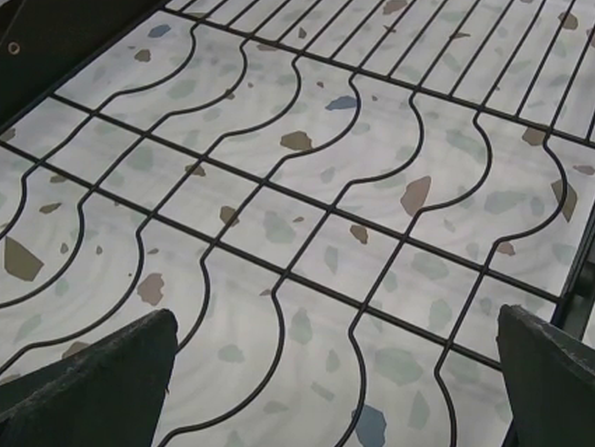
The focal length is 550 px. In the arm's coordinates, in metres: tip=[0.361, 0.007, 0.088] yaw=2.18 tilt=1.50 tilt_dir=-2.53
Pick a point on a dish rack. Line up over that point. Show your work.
Dish rack: pixel (336, 140)
Spot straight below the gripper: (355, 417)
Error right in the picture ≈ -0.011 m
Error up in the picture ≈ 0.149 m
Picture right, in the arm's axes = (cos(yaw), sin(yaw)) = (cos(2.18), sin(2.18)) = (-0.572, 0.820)
Picture up, in the arm's axes = (-sin(yaw), cos(yaw)) = (-0.820, -0.572)
Move = error right · picture right + error up · picture up = -0.011 · (-0.572, 0.820) + 0.149 · (-0.820, -0.572) = (-0.116, -0.094) m
Target = tip + move = (0.361, 0.007) + (-0.116, -0.094) = (0.245, -0.087) m
Length of the move = √((-0.116)² + (-0.094)²) = 0.149 m
Lined up already (within 0.02 m)? 0.149 ≥ 0.02, so no
